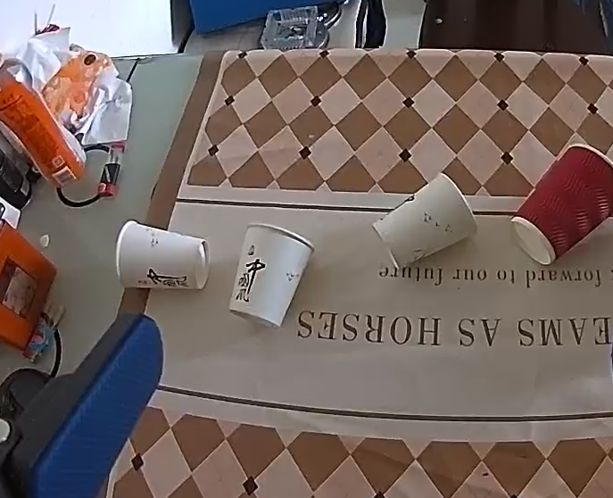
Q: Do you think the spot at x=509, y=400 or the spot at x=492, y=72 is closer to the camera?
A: The nearer one is the spot at x=509, y=400.
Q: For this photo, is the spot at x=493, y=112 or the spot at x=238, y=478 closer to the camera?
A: It's the spot at x=238, y=478.
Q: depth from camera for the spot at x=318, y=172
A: Looks like 66.7 cm.
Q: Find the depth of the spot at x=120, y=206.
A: Maybe 69.6 cm.
